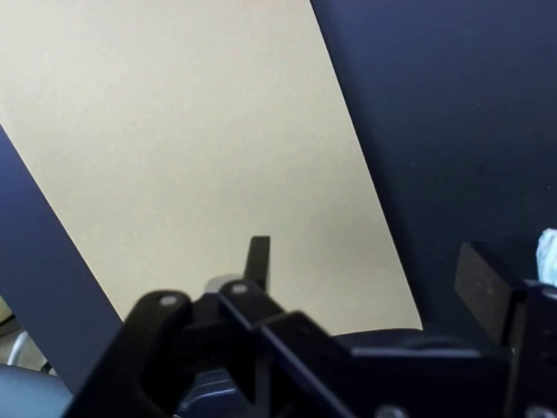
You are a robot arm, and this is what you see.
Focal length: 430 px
Which is the closer of the two, point <503, 255> or point <549, 121>? -> point <549, 121>
hey which is further back, point <172, 303> or point <382, 226> -> point <382, 226>
What's the distance to point <489, 116> from the camera position? (Unit: mm) Just the number. -> 322
What's the straight distance from point <68, 67> over to point <366, 305>? (Unit: mm) Just the number. -> 347
Depth to point <366, 305>, please. (Unit: mm) Just the number. -> 412
